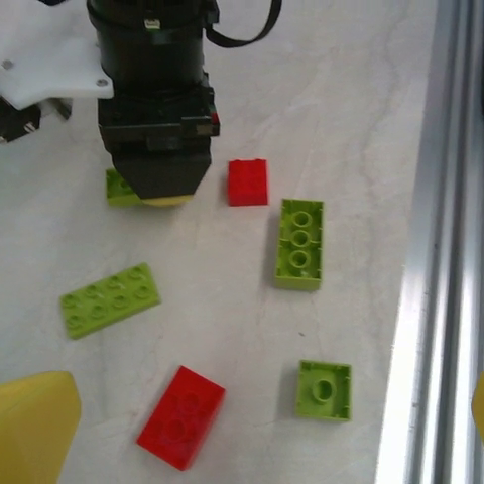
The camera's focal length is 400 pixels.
[request] From where the fingers are now, what move reaches the white bracket located at (x=41, y=85)? Give all three directions. I need it in centimetres. A rough figure will do.
[reply] left by 12, then up by 6, then forward by 16
